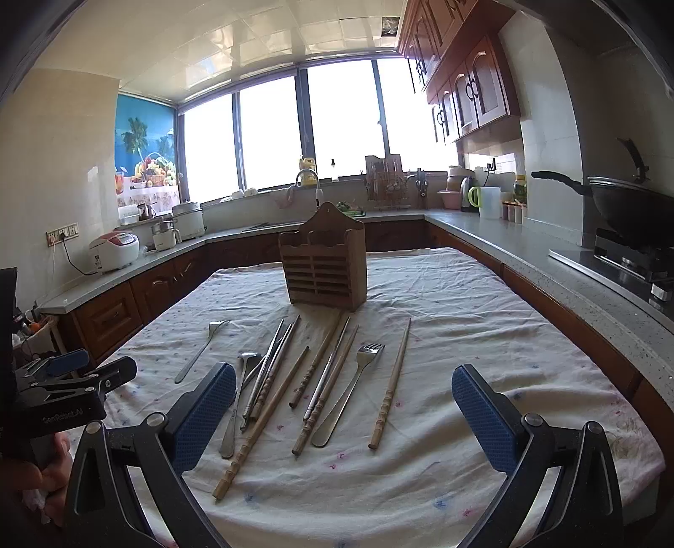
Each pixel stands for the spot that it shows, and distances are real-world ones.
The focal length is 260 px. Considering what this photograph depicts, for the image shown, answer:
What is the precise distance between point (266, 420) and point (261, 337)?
17.8cm

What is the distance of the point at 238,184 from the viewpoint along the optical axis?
2.12m

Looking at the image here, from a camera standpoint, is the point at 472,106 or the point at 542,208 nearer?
the point at 542,208

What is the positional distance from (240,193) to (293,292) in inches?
75.12

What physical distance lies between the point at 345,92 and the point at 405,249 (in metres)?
1.53

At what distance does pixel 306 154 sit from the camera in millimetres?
1974

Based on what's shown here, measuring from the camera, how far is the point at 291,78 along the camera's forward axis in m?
1.74

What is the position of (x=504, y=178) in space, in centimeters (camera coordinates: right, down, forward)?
(99.1, -67.7, 126.0)

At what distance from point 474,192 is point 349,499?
4.190 ft

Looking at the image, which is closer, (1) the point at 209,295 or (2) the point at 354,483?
(2) the point at 354,483

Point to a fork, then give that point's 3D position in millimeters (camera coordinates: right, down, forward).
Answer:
(364, 358), at (26, 84, 310)

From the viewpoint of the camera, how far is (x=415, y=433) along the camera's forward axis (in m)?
0.19

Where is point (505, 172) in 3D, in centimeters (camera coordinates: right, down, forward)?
(98.8, -71.1, 123.0)

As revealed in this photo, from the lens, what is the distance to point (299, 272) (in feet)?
1.54

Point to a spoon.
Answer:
[238,396]

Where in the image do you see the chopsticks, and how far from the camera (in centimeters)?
[392, 382], 26.3 centimeters

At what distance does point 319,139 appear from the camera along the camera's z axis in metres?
1.94

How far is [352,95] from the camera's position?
1.77 meters

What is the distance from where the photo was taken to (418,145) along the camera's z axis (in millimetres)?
1875

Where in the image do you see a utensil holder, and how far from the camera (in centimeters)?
[323,264], 43.7 centimeters

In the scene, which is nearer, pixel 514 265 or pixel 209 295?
pixel 514 265
